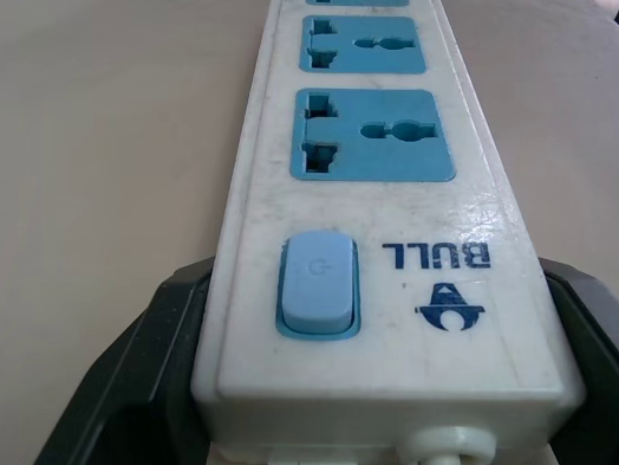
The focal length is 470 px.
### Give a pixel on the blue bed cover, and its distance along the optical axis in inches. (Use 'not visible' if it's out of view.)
not visible

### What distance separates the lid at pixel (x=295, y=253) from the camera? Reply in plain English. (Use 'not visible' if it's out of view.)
not visible

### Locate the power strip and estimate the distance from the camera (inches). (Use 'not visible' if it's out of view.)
(x=372, y=208), 3.3 in

